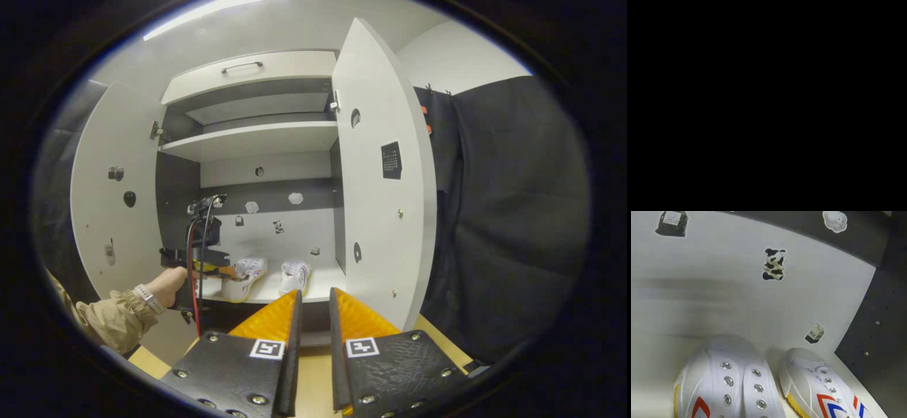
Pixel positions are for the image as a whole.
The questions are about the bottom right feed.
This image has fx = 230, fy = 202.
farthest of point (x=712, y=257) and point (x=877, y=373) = Point (x=877, y=373)
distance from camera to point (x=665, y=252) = 23.3 cm
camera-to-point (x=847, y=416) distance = 18.2 cm
